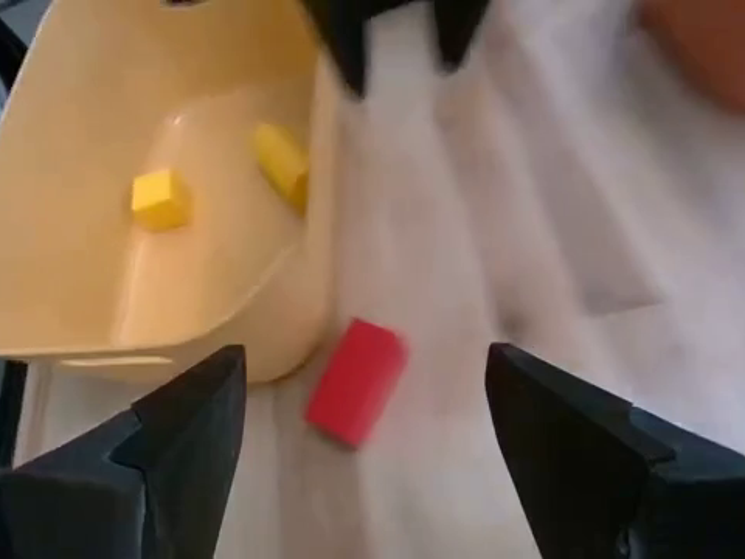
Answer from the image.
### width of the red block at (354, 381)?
Somewhere near 3.5cm.

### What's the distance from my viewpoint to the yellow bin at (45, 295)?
That's 31.3cm.

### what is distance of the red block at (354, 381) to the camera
Roughly 25.7cm from the viewpoint.

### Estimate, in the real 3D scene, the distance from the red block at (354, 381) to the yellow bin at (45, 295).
Around 20.2cm, point to point.

